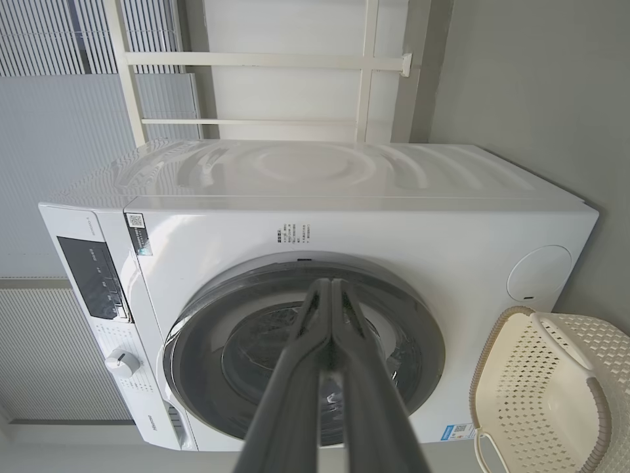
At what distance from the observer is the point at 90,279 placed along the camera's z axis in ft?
1.54

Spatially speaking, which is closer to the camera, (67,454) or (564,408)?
(564,408)

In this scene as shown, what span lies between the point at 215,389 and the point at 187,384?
0.196 ft

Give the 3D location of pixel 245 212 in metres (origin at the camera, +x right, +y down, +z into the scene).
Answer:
(-0.093, -0.032, 0.433)

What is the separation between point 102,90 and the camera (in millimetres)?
1138

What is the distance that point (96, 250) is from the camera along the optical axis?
0.45 meters

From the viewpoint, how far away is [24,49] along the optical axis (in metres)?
1.07

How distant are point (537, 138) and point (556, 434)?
1.722ft

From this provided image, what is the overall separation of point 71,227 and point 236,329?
27.1cm

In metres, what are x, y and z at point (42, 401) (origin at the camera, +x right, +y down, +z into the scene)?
(-1.593, 0.965, 1.824)

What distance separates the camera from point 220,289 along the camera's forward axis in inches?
17.72

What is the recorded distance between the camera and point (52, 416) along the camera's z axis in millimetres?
1885

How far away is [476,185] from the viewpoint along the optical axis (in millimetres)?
519

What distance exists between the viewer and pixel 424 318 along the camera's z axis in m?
0.46

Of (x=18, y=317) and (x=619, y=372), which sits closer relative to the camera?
(x=619, y=372)

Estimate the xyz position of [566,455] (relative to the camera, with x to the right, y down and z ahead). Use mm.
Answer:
(407, 355, 489)

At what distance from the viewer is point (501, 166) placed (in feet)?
2.00

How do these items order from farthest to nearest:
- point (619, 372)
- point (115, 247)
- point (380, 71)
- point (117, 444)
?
1. point (117, 444)
2. point (380, 71)
3. point (115, 247)
4. point (619, 372)

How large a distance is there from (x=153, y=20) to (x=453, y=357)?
1.33 metres

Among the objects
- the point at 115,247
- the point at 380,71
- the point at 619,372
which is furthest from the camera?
the point at 380,71

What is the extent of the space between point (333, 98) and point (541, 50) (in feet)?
2.28

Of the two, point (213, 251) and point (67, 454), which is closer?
point (213, 251)

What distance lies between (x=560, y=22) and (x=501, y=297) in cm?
47.6
